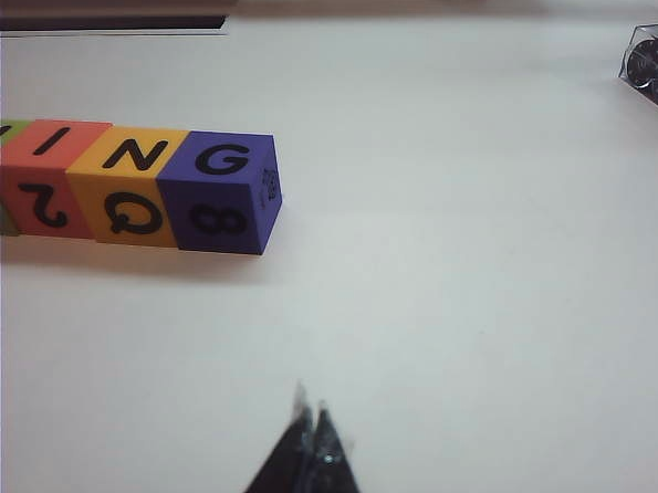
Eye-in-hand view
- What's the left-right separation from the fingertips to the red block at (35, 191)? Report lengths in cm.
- Left 17.9 centimetres.
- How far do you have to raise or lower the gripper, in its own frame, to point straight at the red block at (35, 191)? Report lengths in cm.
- Down 5.2 centimetres.
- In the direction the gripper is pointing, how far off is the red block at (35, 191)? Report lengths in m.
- 0.189 metres.
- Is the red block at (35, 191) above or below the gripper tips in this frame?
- Above.
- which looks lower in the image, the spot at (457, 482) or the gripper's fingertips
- The spot at (457, 482).
